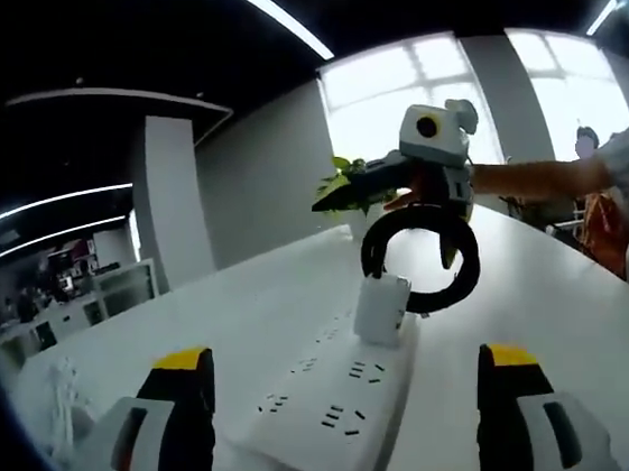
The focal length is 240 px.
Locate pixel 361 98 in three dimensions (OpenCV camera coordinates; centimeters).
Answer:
(48.0, -152.1, 227.9)

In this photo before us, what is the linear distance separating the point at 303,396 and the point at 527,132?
8.971ft

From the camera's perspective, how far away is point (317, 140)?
98.87 inches

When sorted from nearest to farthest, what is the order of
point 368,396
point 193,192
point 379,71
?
point 368,396, point 379,71, point 193,192

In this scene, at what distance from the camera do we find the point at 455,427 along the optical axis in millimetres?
90

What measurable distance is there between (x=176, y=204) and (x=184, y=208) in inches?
4.55

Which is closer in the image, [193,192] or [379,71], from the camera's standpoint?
[379,71]

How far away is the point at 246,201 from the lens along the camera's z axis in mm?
3033

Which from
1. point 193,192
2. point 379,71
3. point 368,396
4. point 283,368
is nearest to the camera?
point 368,396

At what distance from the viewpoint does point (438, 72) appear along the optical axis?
6.010 feet

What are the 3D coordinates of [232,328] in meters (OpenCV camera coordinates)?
(-0.133, 0.144, 0.343)

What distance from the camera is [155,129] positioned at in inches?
87.46

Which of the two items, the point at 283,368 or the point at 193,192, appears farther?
the point at 193,192

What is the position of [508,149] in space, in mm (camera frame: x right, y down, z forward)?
(1856, -871, 1636)

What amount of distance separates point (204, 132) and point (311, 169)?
187.0cm

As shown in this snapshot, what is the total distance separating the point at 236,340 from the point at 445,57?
2940 millimetres

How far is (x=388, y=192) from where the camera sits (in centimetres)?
25.7

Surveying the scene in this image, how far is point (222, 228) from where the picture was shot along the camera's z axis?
10.803ft

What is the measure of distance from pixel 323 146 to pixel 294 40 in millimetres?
1301

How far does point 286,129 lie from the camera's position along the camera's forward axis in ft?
8.691

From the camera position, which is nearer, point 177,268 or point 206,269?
point 177,268

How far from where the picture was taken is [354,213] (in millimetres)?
950

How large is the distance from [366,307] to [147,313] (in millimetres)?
654
